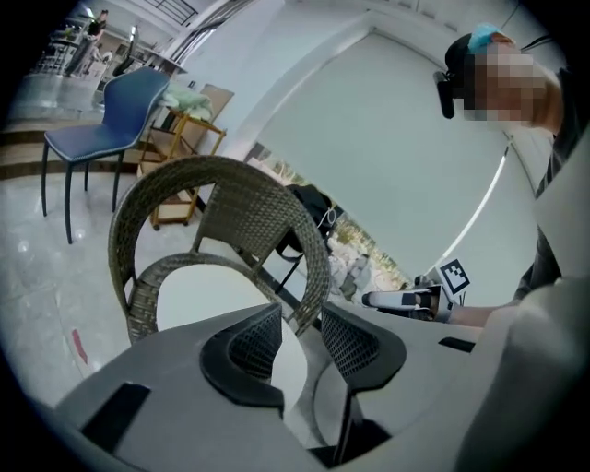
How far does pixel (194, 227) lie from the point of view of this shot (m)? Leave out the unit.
0.855
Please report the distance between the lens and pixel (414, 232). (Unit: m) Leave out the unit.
0.780
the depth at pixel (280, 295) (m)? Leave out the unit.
0.926
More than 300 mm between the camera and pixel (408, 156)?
Yes
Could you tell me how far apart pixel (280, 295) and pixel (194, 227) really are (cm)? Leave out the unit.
78.4
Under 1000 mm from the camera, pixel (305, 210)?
Yes
